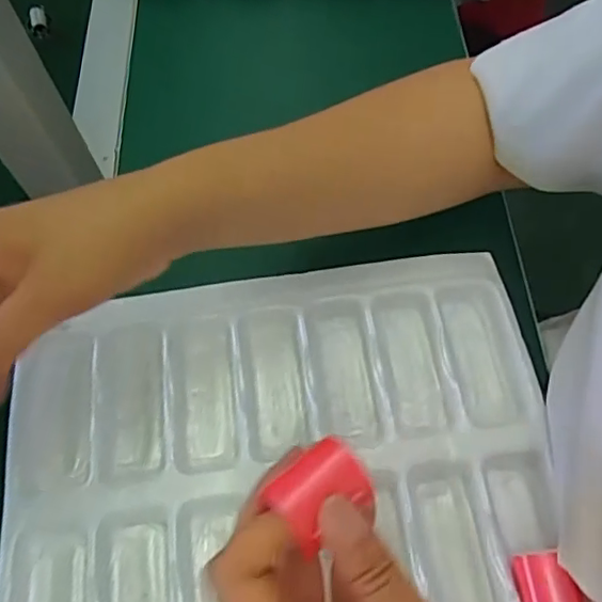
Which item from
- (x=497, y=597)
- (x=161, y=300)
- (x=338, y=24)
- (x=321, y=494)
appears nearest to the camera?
(x=321, y=494)

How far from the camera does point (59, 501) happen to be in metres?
0.374

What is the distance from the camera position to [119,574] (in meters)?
0.362

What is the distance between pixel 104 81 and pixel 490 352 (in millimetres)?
488

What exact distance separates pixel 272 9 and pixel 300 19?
32 mm

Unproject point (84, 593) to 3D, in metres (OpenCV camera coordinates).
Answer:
(-0.116, 0.155, 0.358)

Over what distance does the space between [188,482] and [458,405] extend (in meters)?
0.165

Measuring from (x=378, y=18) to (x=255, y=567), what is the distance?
0.538 metres

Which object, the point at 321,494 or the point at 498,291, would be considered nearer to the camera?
the point at 321,494

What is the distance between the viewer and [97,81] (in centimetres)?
63.9

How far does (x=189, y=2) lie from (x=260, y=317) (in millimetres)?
351

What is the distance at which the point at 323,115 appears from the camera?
13.70 inches

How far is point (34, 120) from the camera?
0.331m

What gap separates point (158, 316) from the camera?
404mm

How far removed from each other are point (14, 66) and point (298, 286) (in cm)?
21.4

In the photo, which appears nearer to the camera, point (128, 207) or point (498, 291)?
point (128, 207)

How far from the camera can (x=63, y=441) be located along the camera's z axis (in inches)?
15.71

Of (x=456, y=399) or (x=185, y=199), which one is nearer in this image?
(x=185, y=199)

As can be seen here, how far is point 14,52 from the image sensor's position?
29.8cm

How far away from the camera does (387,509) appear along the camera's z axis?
0.377 m

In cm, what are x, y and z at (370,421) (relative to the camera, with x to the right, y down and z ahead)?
(4.4, 7.3, 40.0)

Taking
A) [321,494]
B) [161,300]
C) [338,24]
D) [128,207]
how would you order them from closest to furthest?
[321,494], [128,207], [161,300], [338,24]

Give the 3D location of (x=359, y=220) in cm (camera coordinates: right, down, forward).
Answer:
(3.6, -5.2, 37.8)
